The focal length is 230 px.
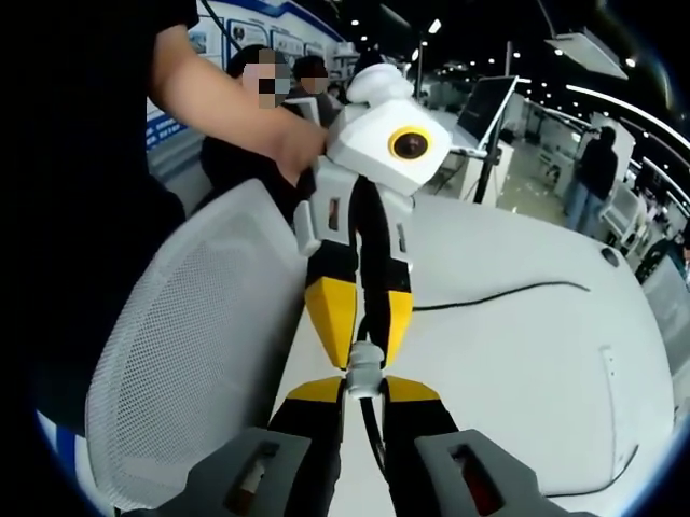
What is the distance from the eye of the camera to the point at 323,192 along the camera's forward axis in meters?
0.133

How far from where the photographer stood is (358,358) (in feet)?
0.365

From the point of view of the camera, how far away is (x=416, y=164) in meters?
0.137

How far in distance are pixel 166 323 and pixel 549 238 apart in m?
0.811

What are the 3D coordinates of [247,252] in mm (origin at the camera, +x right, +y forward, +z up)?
(-149, 290, 20)

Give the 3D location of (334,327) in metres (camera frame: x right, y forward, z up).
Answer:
(-0.010, 0.111, -0.030)

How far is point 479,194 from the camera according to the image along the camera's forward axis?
2.182ft

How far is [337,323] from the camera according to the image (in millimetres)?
112

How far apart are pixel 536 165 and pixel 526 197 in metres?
1.592

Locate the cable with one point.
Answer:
(372, 432)

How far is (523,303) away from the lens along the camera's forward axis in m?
0.318

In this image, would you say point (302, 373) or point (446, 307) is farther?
point (446, 307)

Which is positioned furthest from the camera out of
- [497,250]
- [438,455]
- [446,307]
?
[497,250]

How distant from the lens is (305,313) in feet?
1.002

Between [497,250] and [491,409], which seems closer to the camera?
[491,409]

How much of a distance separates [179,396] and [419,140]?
12.24 inches

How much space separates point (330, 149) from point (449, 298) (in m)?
0.280

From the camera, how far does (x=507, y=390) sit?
218 mm
